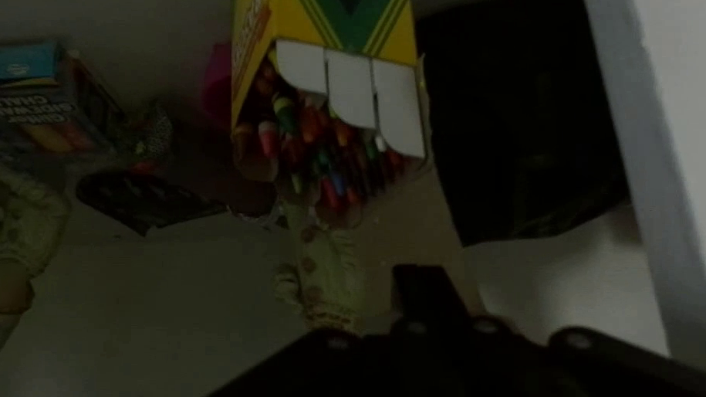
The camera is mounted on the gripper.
Looking through the camera, the crayon box near (329, 27) is about 8.2 in away.
Looking through the camera, pixel (187, 299) is about 22.3 in away.
Looking through the camera, pixel (170, 147) is about 13.3 in away.
Looking through the camera, pixel (134, 334) is about 21.9 in away.
Looking through the camera, pixel (645, 174) is about 6.7 in away.
Looking through the camera, pixel (359, 144) is about 8.4 in away.
Along the camera's viewing axis, pixel (45, 1) is 11.0 in out.
